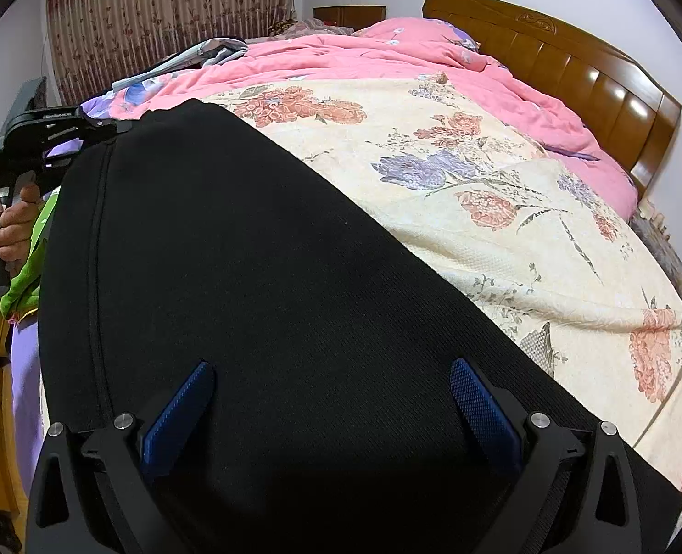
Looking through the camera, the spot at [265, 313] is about 11.6 centimetres away.
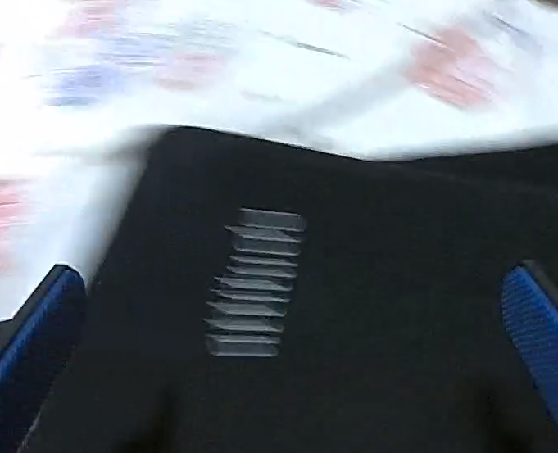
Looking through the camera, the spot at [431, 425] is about 16.5 centimetres away.
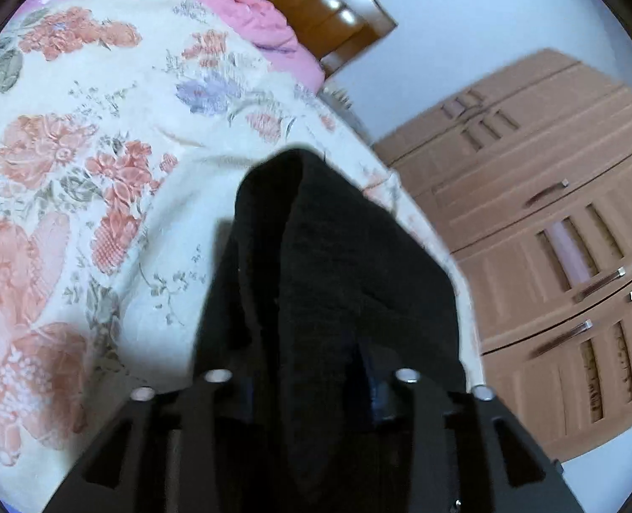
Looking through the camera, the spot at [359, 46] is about 118.7 centimetres away.
